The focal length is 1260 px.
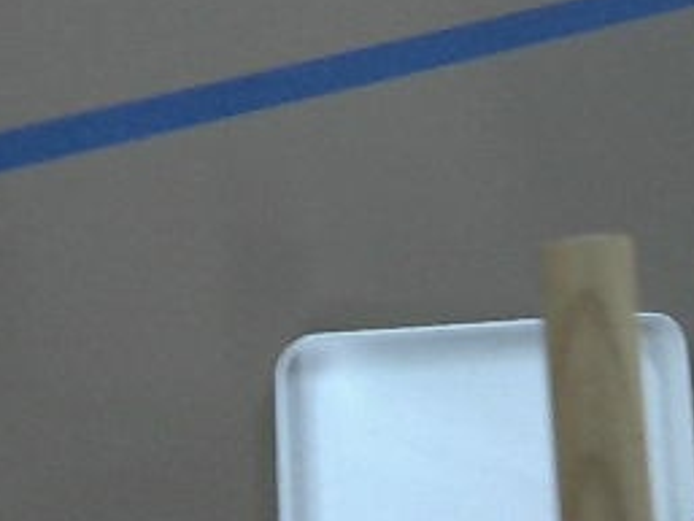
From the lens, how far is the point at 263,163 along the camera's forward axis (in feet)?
1.064

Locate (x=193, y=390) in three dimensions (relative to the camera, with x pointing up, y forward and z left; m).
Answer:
(-0.031, 0.313, 0.037)

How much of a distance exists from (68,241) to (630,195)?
0.146m

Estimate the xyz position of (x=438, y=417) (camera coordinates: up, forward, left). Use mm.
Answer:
(-40, 317, -23)

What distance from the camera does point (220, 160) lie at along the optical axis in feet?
1.059

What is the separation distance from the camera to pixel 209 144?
12.72 inches

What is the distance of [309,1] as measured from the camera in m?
0.333

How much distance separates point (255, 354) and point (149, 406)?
0.091ft

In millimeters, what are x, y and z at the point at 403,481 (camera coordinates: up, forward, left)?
(-55, 314, -14)

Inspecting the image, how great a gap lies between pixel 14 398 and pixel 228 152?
78 mm

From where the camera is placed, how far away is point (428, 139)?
33.1cm

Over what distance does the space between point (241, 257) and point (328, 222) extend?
0.024 m

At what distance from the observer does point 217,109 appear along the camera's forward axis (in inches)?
12.78

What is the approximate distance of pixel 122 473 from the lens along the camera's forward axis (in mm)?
308

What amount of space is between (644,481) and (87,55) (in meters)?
0.195

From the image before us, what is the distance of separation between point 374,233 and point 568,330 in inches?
5.56

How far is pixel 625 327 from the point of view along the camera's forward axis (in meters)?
0.187

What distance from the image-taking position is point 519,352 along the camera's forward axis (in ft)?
1.059
